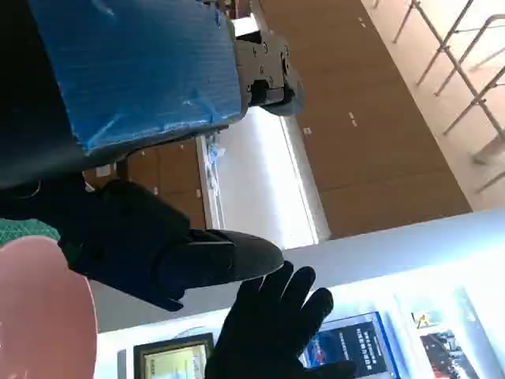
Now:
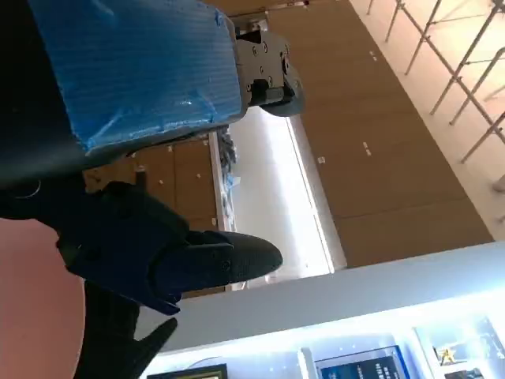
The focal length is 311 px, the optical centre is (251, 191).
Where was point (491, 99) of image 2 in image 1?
[477, 69]
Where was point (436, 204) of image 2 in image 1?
[419, 176]
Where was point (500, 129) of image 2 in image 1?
[484, 101]
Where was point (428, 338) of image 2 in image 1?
[406, 304]
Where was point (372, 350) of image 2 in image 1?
[354, 317]
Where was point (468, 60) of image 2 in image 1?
[457, 28]
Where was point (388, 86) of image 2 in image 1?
[376, 55]
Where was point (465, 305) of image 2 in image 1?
[442, 272]
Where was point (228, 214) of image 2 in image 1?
[213, 186]
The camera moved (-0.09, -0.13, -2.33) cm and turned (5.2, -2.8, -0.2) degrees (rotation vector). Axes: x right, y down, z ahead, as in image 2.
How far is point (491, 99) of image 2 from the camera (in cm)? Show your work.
In image 1: (477, 69)
Lens distortion: small
Corrected for the turn = (477, 69) rotated by (-5.2, 2.8, 0.2) degrees = (494, 97)
Parallax in x = 494 - 491 = 3 px, too small to triangulate
Depth by eye: about 255.7 cm
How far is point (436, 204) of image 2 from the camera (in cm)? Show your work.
In image 1: (419, 176)
Lens distortion: small
Corrected for the turn = (419, 176) rotated by (-5.2, 2.8, 0.2) degrees = (439, 205)
Parallax in x = 439 - 436 = 3 px, too small to triangulate
Depth by eye: about 189.1 cm
